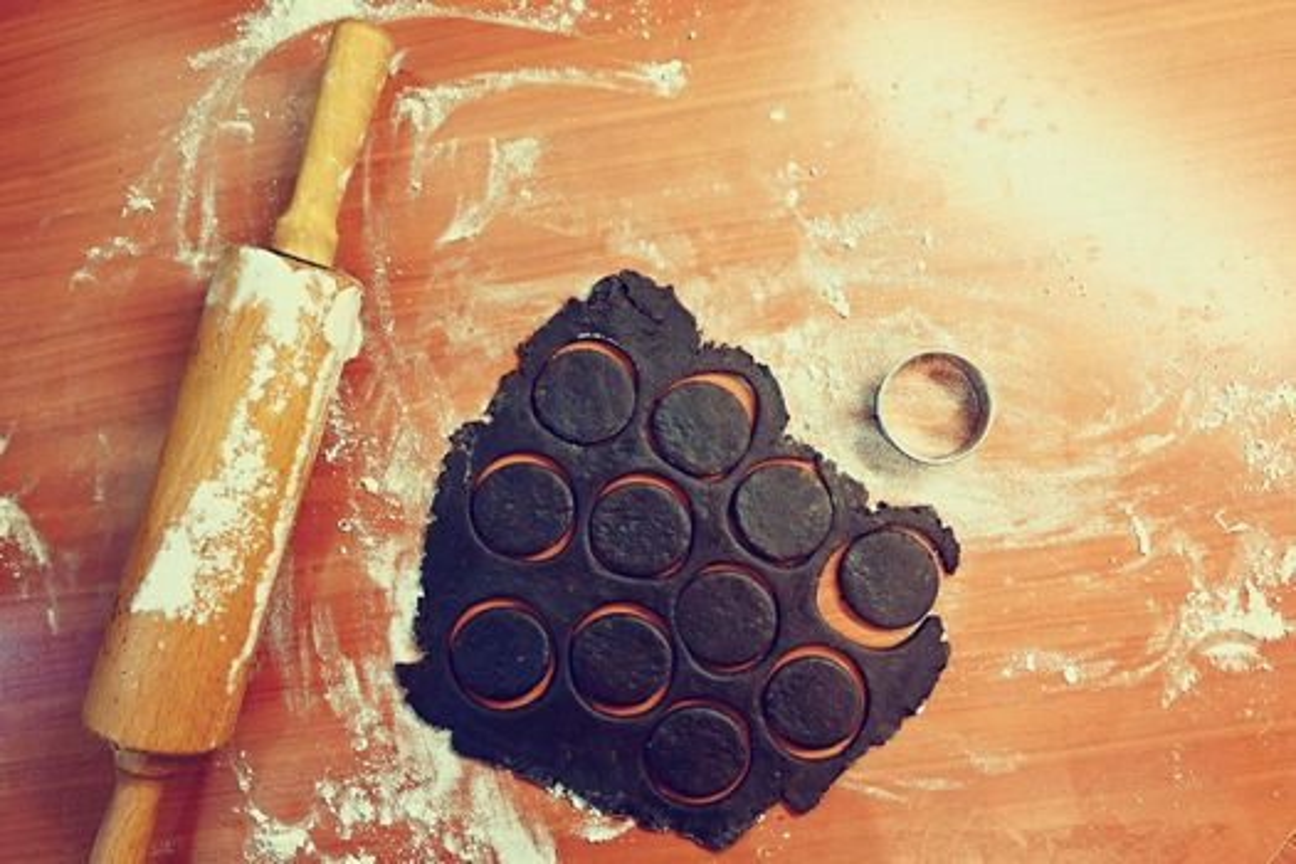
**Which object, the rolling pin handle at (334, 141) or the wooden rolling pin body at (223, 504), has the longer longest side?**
wooden rolling pin body

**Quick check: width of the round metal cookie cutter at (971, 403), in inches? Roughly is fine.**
2

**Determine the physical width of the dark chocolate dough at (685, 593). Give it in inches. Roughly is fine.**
10

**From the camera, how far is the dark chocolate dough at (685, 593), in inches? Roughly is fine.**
31

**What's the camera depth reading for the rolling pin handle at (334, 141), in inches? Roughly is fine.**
29

